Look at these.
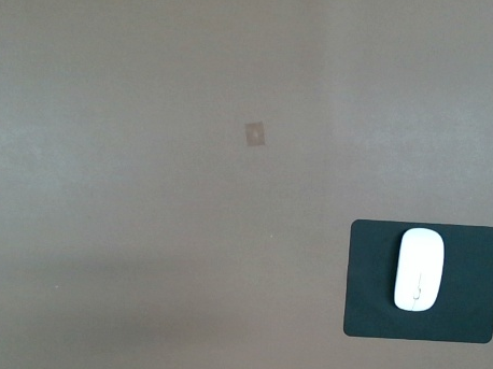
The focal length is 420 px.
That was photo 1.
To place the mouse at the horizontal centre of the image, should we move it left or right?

left

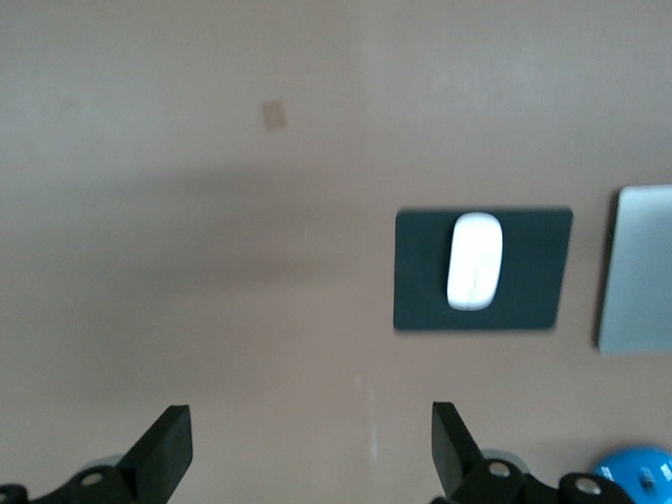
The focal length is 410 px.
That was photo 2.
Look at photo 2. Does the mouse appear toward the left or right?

right

